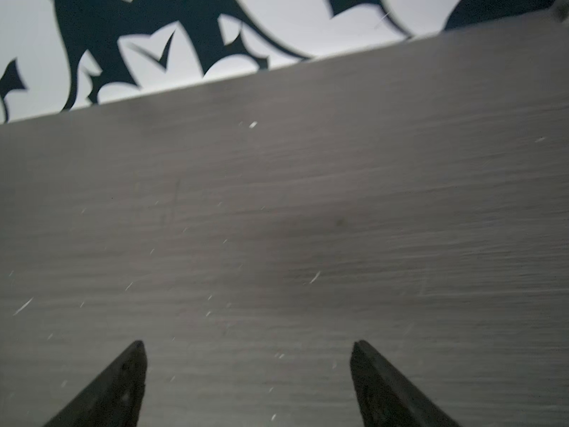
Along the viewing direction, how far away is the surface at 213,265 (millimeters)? 247 mm or so.
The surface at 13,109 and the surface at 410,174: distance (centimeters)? My estimate is 72.3 cm.
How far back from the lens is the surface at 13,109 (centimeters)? About 41.9 cm.
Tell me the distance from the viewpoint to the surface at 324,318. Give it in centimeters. Approximately 21.8 cm.
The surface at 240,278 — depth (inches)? The depth is 9.4 in.
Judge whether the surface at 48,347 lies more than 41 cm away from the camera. no
